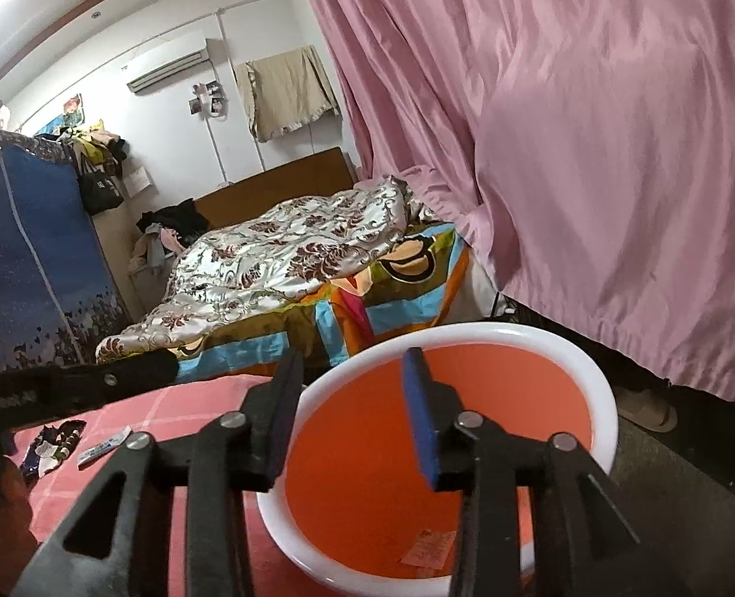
If I'm looking through this camera, how far away is the surface at (490, 395), in mm?
roughly 316 millimeters
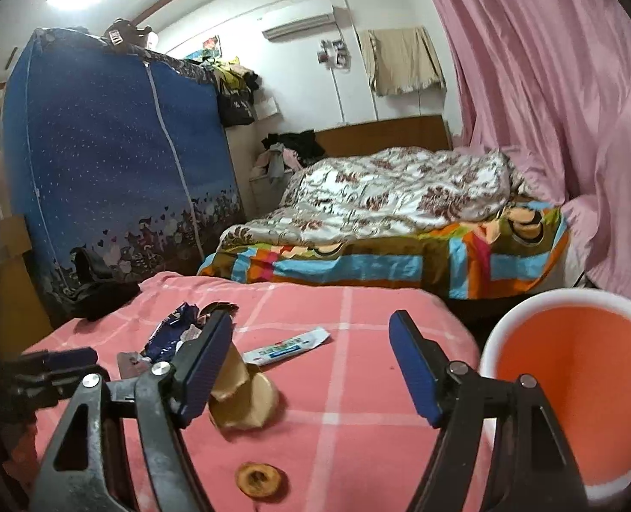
If I'm looking through this camera, how far away is the surface at (103, 286), in mm?
roughly 338 millimeters
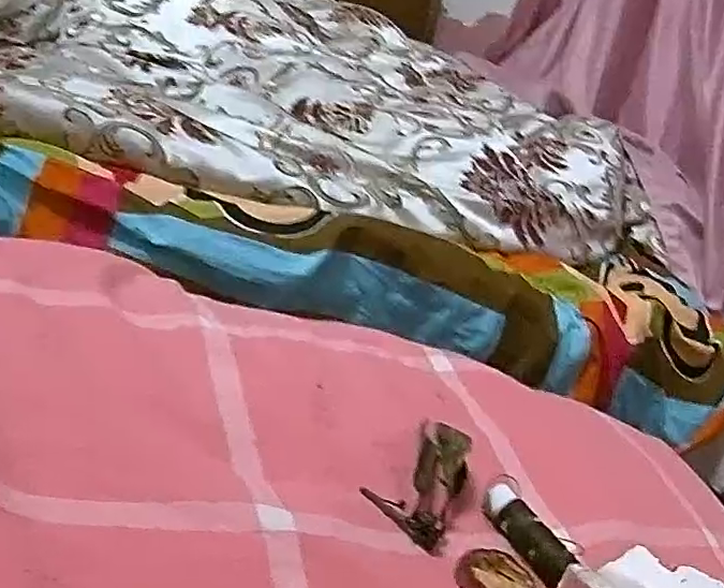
If I'm looking through this camera, how far away is the surface at (348, 392), in mm?
roughly 244 millimeters
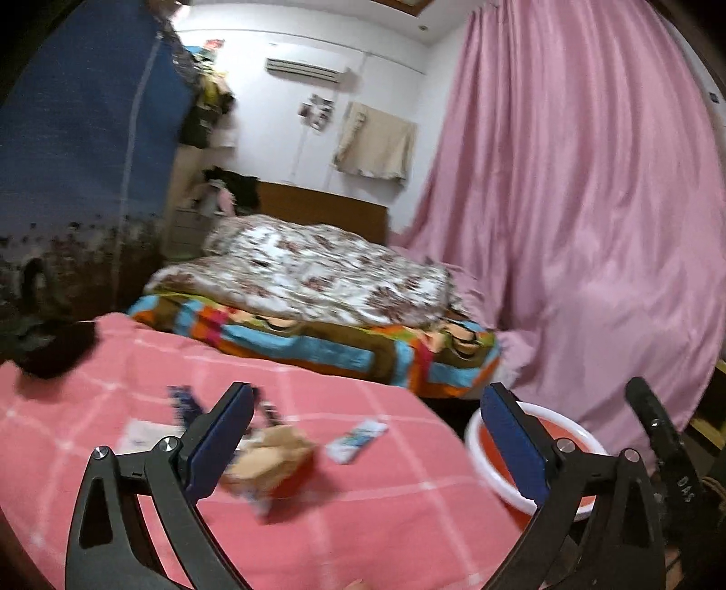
If I'm looking through this camera, how far away is the surface at (334, 148), in mm?
roughly 2405 millimeters
